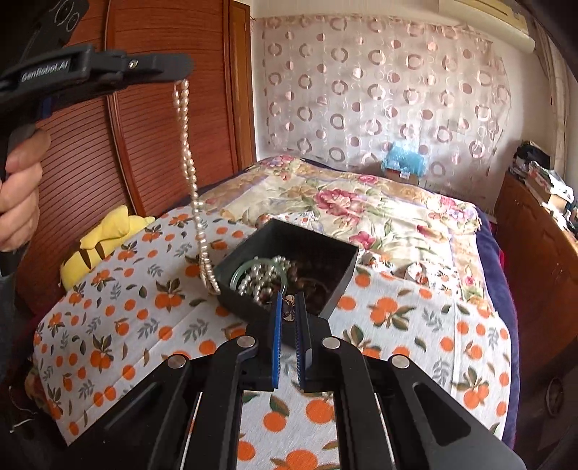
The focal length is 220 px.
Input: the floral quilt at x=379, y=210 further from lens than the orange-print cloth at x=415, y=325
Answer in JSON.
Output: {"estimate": true}
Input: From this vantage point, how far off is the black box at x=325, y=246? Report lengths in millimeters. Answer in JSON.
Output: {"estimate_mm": 275}
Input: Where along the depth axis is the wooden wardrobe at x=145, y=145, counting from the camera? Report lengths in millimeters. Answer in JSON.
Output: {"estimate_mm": 739}
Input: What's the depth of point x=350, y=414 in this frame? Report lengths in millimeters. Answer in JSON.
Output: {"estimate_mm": 46}
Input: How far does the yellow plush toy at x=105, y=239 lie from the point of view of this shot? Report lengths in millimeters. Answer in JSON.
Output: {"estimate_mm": 527}
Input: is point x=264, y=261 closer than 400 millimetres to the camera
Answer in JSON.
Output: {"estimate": true}
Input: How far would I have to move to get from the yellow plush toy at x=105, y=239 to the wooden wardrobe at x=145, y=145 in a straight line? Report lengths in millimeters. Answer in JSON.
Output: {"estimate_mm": 459}
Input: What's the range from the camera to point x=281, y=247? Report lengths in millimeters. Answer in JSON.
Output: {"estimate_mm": 311}
